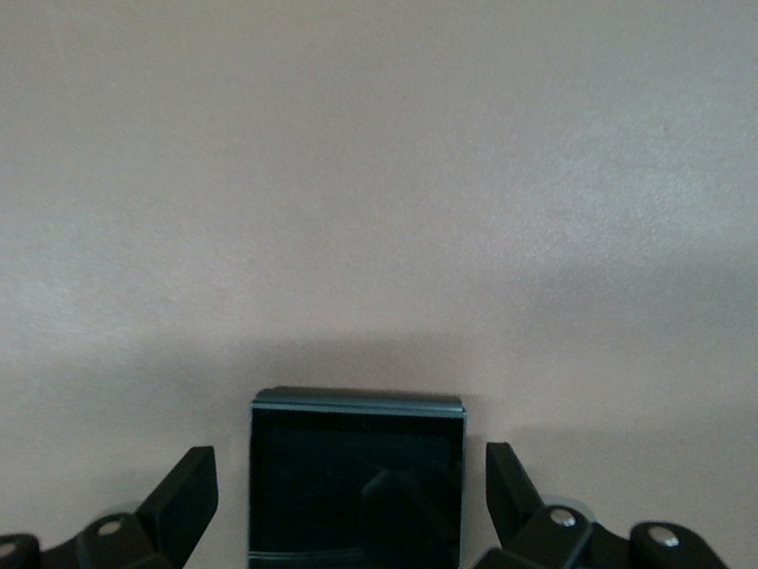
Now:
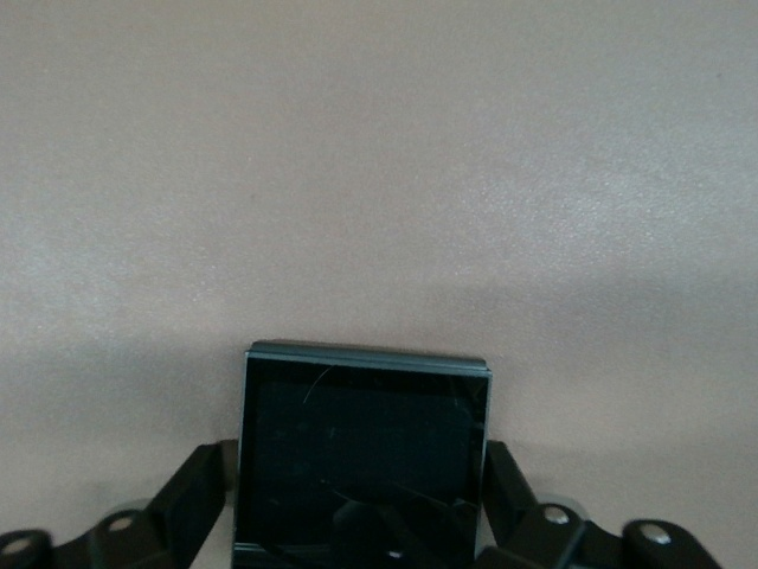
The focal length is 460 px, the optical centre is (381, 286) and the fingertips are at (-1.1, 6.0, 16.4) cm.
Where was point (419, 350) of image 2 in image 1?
[404, 392]
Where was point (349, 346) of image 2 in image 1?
[342, 391]
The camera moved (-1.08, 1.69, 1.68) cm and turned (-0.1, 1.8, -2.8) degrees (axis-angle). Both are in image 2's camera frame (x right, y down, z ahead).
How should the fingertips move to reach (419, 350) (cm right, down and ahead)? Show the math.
Same point in image 1: (404, 392)
Lens distortion: small
Without the rotation = (404, 392) rotated by (0.1, -1.8, 2.8) degrees = (384, 392)
Shift in y = 392 - 350 = 42 px
Pixels from centre = 392 - 286 = 106 px
Depth = (focal length * move down - pixels from centre * move ahead) / shift = (460 * 1.69 - 106 * 1.68) / 42 = (777.4 - 178.08) / 42 = 599.32 / 42 = 14.3 cm
Right of the camera = (x - centre x) * depth / focal length = (419 - 381) * 14.3 / 460 = 1.2 cm
Down from the camera = (y - centre y) * depth / focal length = (350 - 286) * 14.3 / 460 = 2.0 cm
From the fingertips = (right, down, depth) - fingertips = (1.2, 2.0, 14.3) - (-1.1, 6.0, 16.4) = (2.3, -4.0, -2.1) cm
Would the fingertips close on that exact spot? no
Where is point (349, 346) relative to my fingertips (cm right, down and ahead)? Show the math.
Same point in image 1: (342, 391)
Lens distortion: small
Without the rotation = (342, 391) rotated by (0.1, -1.8, 2.8) degrees = (322, 388)
Shift in y = 388 - 346 = 42 px
Pixels from centre = 388 - 286 = 102 px
Depth = (focal length * move down - pixels from centre * move ahead) / shift = (460 * 1.69 - 102 * 1.68) / 42 = (777.4 - 171.36) / 42 = 606.04 / 42 = 14.4 cm
Right of the camera = (x - centre x) * depth / focal length = (349 - 381) * 14.4 / 460 = -1.0 cm
Down from the camera = (y - centre y) * depth / focal length = (346 - 286) * 14.4 / 460 = 1.9 cm
From the fingertips = (right, down, depth) - fingertips = (-1.0, 1.9, 14.4) - (-1.1, 6.0, 16.4) = (0.1, -4.1, -2.0) cm
Would the fingertips close on that exact spot? no
